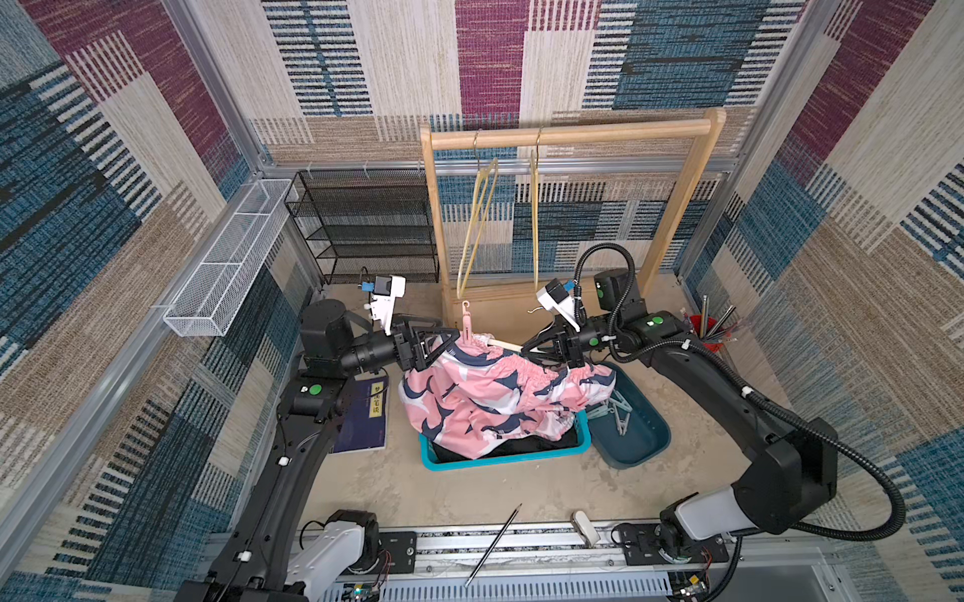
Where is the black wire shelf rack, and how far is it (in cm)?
(361, 226), 111.6 cm
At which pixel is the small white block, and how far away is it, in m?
(582, 527), 0.753 m
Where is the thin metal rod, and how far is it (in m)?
(511, 518), 0.789 m
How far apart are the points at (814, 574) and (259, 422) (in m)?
1.232
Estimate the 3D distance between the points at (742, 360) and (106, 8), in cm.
144.4
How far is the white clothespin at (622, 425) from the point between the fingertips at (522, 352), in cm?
37.8
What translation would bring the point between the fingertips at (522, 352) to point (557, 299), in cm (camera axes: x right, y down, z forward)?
5.4, -9.5, -5.6
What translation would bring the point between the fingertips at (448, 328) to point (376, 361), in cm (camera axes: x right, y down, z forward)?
-10.3, 4.7, -6.6
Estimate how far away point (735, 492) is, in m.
0.488
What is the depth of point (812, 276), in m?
0.771
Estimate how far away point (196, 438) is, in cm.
74.6
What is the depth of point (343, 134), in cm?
89.8
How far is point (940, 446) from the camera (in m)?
0.562
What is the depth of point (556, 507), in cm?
80.5
